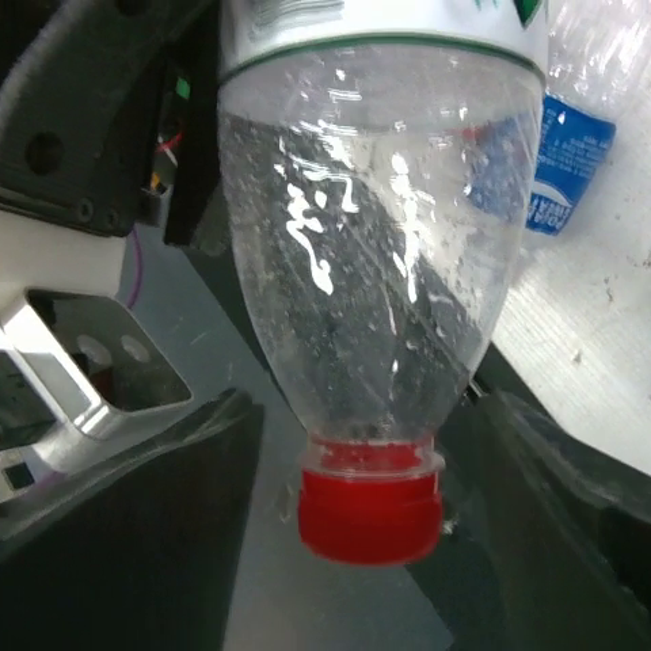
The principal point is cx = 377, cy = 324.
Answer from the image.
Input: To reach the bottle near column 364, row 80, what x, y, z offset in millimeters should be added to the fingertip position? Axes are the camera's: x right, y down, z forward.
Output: (1, -61, -46)
